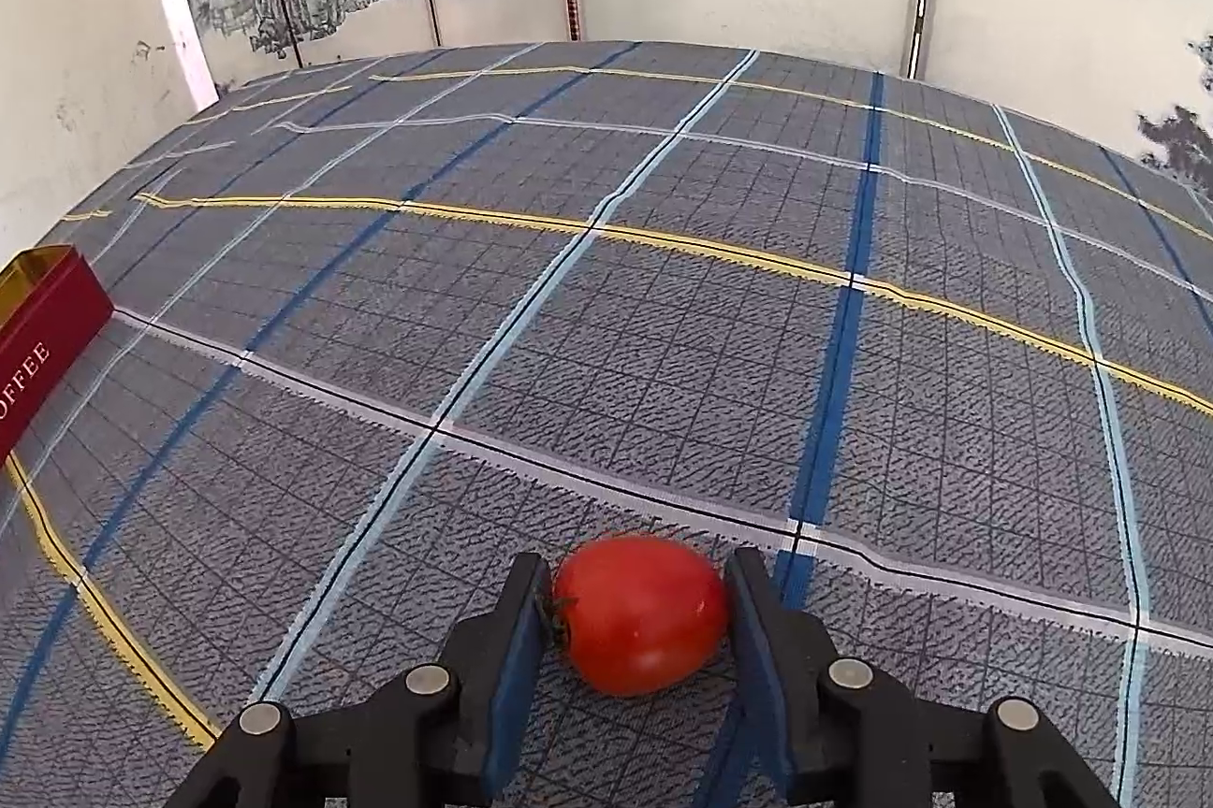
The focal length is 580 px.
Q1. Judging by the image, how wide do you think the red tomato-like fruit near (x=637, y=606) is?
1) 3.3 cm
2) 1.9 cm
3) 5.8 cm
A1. 1) 3.3 cm

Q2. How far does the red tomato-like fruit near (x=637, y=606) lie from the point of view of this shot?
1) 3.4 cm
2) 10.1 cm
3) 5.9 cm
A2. 2) 10.1 cm

